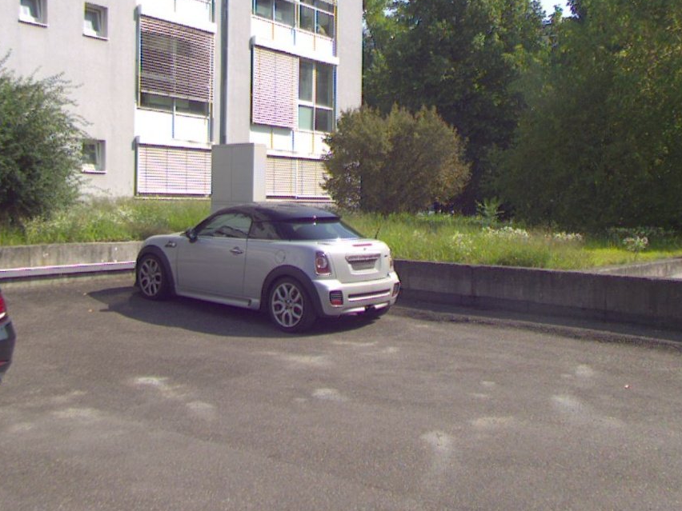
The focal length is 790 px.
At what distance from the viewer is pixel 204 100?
71.1 feet

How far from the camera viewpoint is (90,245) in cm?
1152

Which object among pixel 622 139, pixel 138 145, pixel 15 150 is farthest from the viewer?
pixel 138 145

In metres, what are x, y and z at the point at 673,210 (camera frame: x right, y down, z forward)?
(6.99, -0.93, 17.24)

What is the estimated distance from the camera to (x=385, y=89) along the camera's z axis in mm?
38086

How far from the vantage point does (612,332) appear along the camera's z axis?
28.2 feet

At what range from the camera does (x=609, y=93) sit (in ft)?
58.0

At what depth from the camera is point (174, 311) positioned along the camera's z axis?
9557mm

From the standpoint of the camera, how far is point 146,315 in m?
9.33

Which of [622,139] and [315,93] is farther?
[315,93]

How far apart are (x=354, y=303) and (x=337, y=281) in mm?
379

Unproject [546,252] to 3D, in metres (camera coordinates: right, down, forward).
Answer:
(2.61, -0.05, 10.39)

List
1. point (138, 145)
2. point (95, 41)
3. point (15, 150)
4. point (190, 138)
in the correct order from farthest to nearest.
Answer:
point (190, 138) → point (138, 145) → point (95, 41) → point (15, 150)

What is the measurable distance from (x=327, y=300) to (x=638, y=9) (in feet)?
50.7

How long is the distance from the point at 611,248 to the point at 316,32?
47.8ft

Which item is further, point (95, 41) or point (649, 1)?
point (95, 41)

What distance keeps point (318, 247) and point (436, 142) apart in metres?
12.6

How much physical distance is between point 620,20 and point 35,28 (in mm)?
12981

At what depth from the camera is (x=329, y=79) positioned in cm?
2627

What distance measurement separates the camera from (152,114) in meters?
19.6

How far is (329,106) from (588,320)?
18.4 m

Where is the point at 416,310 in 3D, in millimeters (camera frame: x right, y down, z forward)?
(929, 657, 10132)

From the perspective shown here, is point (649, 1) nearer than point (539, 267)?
No
